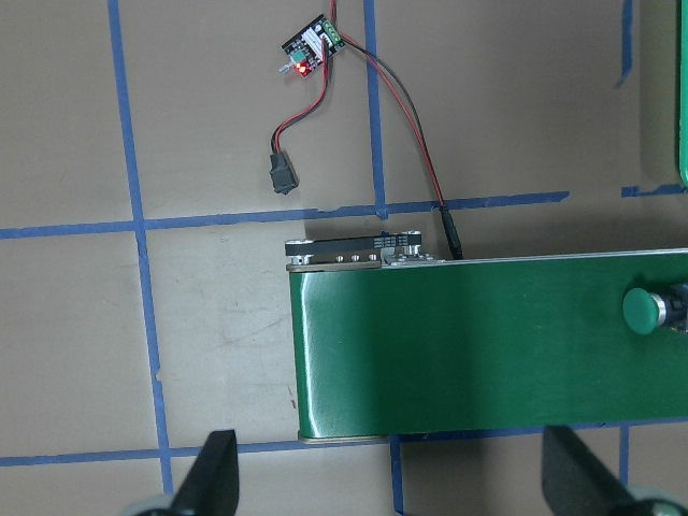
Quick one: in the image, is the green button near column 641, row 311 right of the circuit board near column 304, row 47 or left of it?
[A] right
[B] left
A
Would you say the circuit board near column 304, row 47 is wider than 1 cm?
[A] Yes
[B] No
A
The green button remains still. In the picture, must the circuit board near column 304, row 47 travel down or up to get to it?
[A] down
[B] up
A
